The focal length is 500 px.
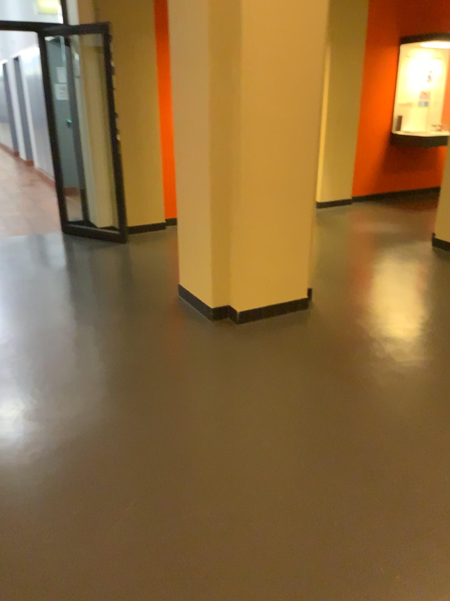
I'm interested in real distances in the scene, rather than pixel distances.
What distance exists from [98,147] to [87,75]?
25.8 inches

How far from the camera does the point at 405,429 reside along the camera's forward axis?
7.42 feet

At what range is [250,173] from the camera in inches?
118

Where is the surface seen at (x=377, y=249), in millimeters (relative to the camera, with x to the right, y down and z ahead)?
(1518, -445, 4965)

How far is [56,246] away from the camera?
16.4ft

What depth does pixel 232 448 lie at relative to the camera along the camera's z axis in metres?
2.14

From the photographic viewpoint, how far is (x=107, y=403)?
8.04 feet

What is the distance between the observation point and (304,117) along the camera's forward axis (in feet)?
9.93

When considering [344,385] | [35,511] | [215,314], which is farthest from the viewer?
[215,314]

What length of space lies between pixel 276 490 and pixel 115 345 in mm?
1479

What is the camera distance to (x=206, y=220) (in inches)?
126

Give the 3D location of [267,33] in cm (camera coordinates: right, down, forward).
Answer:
(24, -143, 275)

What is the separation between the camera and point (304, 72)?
293cm

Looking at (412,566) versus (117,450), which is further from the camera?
(117,450)

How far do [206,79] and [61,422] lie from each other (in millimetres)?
2011

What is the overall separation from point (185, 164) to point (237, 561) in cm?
236

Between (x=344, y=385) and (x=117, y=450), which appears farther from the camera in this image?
(x=344, y=385)

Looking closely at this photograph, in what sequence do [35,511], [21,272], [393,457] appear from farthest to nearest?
[21,272], [393,457], [35,511]

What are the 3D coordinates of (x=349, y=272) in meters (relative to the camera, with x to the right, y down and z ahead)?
(1.07, -0.18, 4.27)

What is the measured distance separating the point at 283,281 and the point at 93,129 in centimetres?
262

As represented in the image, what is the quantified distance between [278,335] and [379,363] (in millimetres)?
636

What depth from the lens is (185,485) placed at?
1927 mm

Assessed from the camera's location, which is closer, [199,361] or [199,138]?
[199,361]
